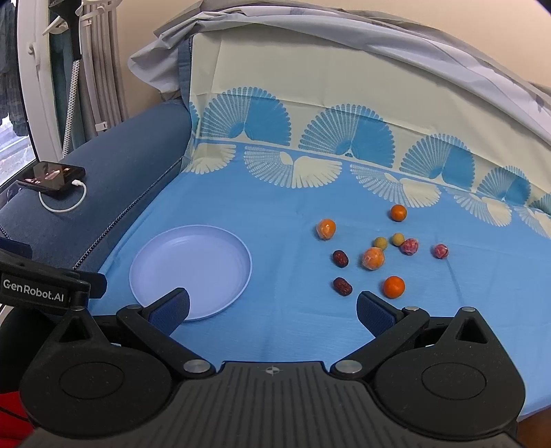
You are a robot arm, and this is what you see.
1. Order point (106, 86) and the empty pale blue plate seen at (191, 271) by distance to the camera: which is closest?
empty pale blue plate seen at (191, 271)
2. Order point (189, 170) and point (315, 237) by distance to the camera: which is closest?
point (315, 237)
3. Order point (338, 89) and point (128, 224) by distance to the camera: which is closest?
point (128, 224)
